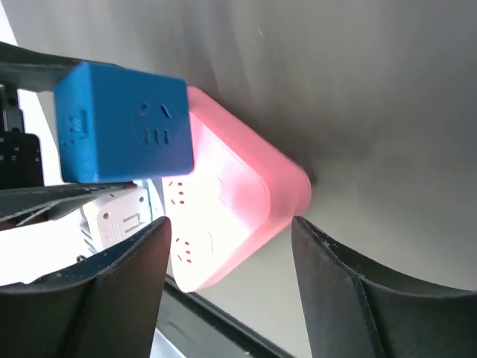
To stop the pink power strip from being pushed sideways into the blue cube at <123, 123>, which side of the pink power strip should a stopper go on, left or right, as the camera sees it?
left
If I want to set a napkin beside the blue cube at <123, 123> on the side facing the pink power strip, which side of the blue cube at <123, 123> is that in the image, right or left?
right
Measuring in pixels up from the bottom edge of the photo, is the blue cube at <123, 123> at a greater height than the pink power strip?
yes
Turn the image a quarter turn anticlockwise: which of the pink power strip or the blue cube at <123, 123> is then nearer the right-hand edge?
the pink power strip
